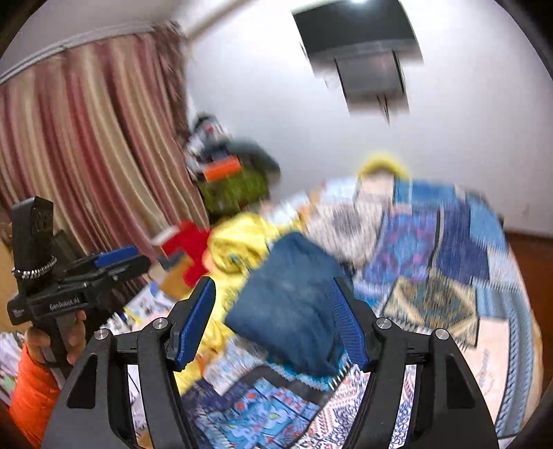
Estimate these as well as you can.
Pixel [149, 195] has a depth from the camera of 1.59 meters.
Pixel [423, 162] has a depth from the camera of 1.09 meters.
Pixel [135, 121] has a depth from the camera of 1.39 meters.
Pixel [192, 169] has a depth from the camera of 1.76 meters.
Pixel [368, 192] has a depth from the camera of 0.66 meters.
Pixel [216, 222] has a depth from the camera of 1.95 meters.
The distance between the camera and pixel [233, 122] comes out to 1.76 meters.
Between pixel [233, 122] and pixel [135, 121], the distance is 0.90 meters.
